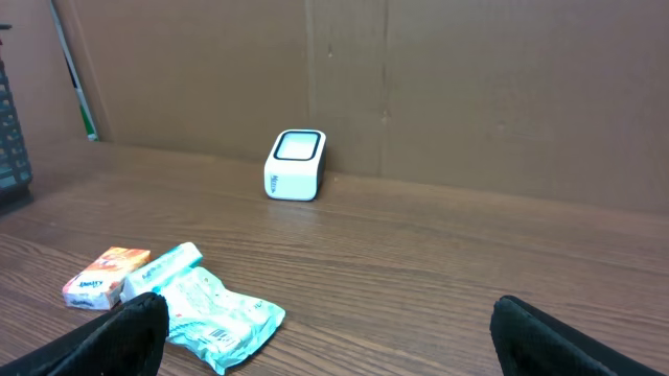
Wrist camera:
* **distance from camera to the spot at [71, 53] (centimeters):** 86.4
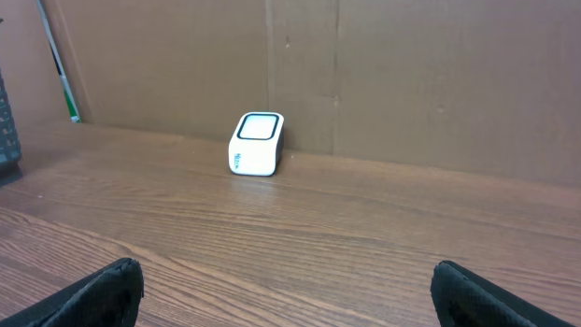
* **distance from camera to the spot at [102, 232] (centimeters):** 42.0
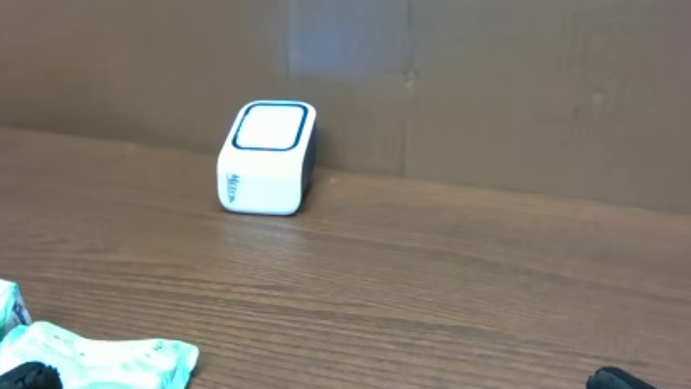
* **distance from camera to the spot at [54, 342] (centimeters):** 33.1
